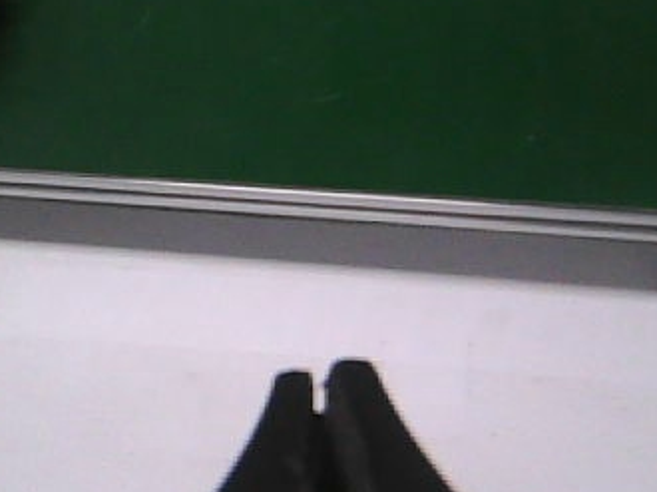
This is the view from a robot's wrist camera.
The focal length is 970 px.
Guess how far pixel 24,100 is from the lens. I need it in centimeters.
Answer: Pixel 24,100 sits about 33.4 cm away.
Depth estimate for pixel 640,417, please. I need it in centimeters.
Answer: Roughly 33.0 cm from the viewpoint.
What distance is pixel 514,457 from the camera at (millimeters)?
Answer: I'd say 332 mm.
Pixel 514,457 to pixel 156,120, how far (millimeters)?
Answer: Close to 164 mm.
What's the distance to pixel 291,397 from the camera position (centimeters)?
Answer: 10.5 cm, roughly.
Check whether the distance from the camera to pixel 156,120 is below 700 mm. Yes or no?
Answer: Yes.
